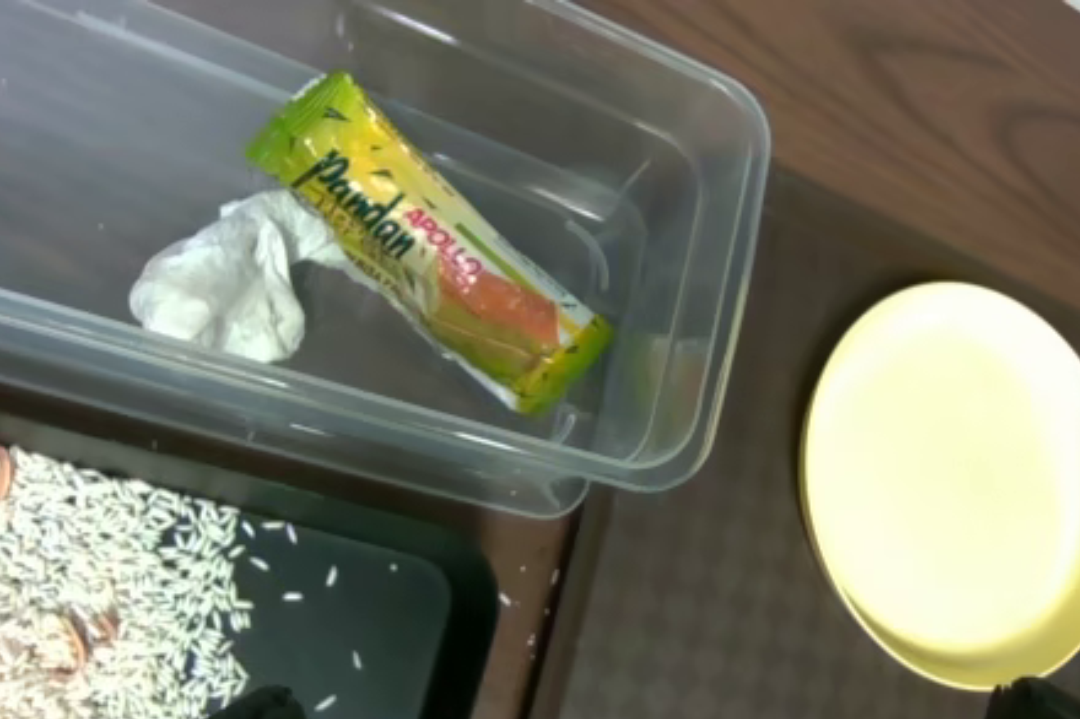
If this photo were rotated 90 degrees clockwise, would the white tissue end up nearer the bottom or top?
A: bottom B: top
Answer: B
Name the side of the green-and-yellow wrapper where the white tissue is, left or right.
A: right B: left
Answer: B
